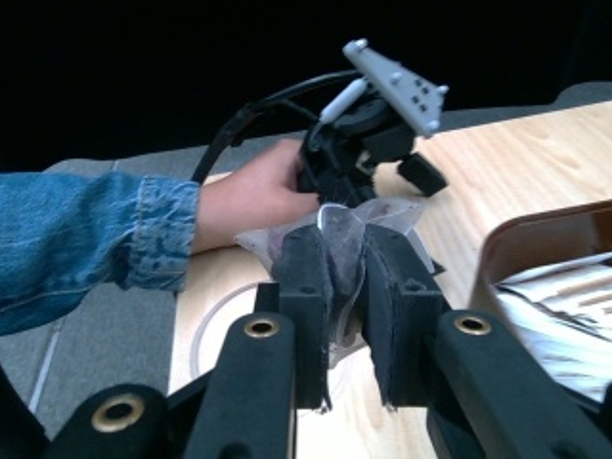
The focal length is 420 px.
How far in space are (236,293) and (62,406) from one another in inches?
38.34

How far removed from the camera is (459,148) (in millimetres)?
403

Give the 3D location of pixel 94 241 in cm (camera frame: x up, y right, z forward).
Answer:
(-0.8, -14.3, 27.8)

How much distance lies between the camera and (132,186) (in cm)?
29.5

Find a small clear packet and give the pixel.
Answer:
(383, 211)

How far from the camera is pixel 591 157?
370 millimetres

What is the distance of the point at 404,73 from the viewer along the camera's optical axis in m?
0.240

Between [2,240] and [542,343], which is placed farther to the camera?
[2,240]

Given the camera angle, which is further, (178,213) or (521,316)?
(178,213)

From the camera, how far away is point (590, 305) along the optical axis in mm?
233

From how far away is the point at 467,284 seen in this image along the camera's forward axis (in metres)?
0.295

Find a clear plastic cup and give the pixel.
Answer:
(341,238)

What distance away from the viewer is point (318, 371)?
7.8 cm

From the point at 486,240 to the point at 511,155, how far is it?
0.187 m

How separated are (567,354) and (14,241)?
0.319 meters

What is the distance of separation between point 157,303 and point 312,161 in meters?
1.057

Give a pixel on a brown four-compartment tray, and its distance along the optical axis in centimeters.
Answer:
(570, 217), 24.7 centimeters

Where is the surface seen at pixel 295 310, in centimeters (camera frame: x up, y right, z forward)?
(-1.5, -0.2, 7.6)

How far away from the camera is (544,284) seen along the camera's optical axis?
244 millimetres

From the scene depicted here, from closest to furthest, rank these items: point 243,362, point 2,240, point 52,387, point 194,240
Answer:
point 243,362 < point 2,240 < point 194,240 < point 52,387
